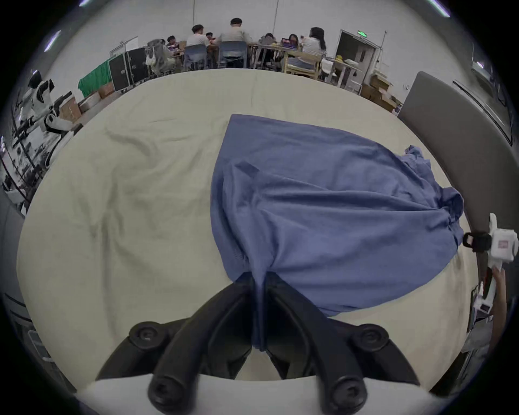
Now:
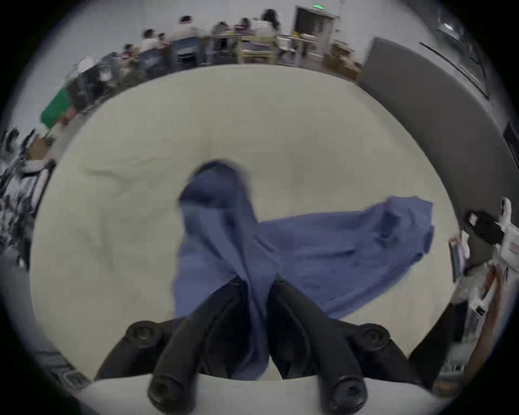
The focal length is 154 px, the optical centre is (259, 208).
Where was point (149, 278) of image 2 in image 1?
[160, 302]
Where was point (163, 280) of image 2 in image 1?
[185, 312]
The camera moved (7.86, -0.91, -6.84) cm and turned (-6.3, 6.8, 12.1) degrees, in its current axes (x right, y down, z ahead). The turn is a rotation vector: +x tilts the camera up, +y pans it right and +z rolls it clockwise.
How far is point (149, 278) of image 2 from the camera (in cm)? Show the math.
Match in image 1: (160, 302)
Lens distortion: too large to triangulate
Depth ≈ 17.6 cm
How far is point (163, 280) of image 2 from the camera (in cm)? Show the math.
Match in image 1: (185, 312)
Lens distortion: too large to triangulate
Depth ≈ 17.9 cm
